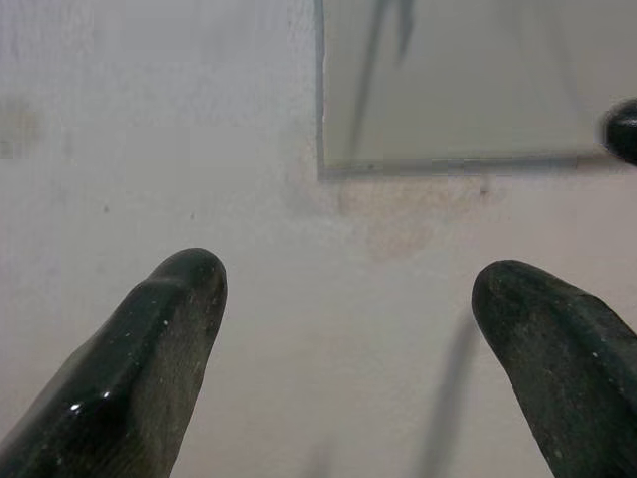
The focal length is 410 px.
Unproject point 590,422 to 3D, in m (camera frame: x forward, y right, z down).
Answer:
(0.063, 0.042, 0.029)

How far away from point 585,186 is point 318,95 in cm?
16.7

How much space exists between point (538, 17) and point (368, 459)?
310mm

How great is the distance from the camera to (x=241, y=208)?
22.8 cm

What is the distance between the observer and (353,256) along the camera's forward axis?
0.245 metres

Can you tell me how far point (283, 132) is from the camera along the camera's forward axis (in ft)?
0.701

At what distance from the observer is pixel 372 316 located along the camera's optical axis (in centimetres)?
26.3

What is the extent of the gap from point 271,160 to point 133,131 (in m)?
0.071

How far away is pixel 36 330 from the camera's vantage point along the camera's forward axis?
0.247 meters

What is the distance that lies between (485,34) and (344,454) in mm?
293

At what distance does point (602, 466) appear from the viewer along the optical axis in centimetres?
6.1

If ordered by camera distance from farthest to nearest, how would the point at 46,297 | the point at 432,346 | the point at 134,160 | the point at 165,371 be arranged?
the point at 432,346
the point at 46,297
the point at 134,160
the point at 165,371

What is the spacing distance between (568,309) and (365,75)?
0.165 metres

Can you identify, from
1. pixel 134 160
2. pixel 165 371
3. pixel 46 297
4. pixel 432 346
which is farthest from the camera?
pixel 432 346

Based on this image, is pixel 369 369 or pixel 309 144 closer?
pixel 309 144

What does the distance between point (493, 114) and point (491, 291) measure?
0.156m

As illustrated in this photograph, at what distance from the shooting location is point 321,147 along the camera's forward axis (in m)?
0.218

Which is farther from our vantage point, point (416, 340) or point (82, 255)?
point (416, 340)

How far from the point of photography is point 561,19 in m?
0.200

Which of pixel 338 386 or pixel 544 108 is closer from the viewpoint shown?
pixel 544 108

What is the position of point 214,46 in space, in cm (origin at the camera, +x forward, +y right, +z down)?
(19.6, -5.0, -9.2)

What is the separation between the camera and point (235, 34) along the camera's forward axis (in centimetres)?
19.4

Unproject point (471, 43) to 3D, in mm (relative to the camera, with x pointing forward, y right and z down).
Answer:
(201, 77, -98)
